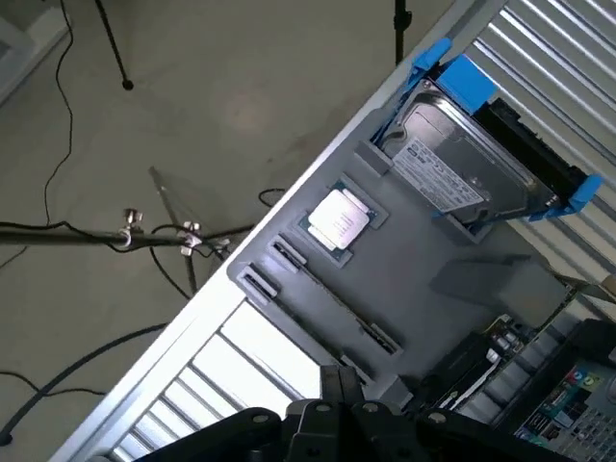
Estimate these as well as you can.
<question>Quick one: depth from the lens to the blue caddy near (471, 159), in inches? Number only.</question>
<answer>8.6</answer>
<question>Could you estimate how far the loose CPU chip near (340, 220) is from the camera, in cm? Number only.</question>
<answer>32.8</answer>
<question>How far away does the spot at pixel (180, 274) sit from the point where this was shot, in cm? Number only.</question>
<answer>121.0</answer>
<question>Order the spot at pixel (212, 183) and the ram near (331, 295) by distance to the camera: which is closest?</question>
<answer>ram near (331, 295)</answer>
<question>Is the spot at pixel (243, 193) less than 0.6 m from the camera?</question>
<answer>No</answer>
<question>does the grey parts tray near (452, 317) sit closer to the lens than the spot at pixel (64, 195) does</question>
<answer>Yes</answer>
